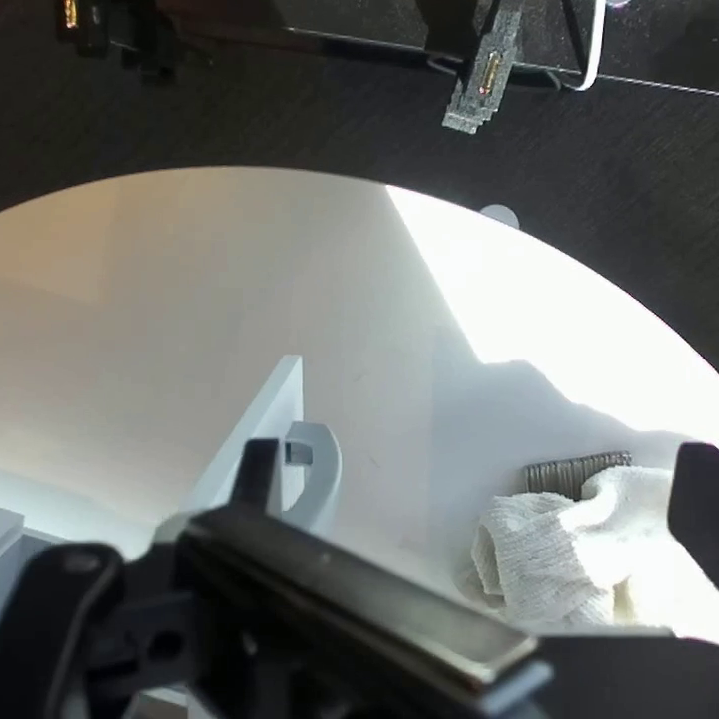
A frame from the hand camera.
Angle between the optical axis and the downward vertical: 16°
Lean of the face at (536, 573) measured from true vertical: 74°
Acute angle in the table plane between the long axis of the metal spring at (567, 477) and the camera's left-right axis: 12°
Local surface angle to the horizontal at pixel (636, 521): 33°
